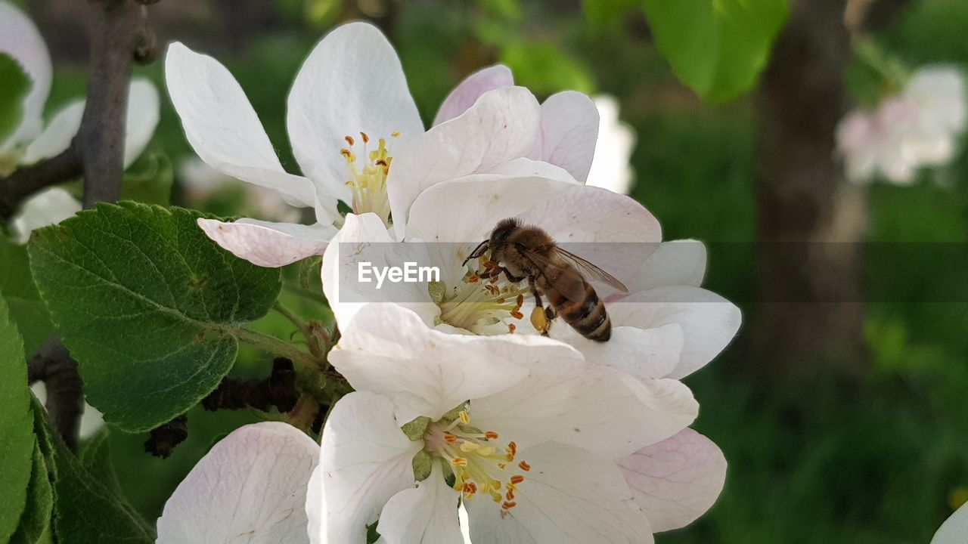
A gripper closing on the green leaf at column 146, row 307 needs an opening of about 0.9 inches.
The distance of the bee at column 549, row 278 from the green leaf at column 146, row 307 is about 1.6 inches.
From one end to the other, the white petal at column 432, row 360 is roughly 0.9 inches.
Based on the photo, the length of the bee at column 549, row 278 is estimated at 0.6 inches.
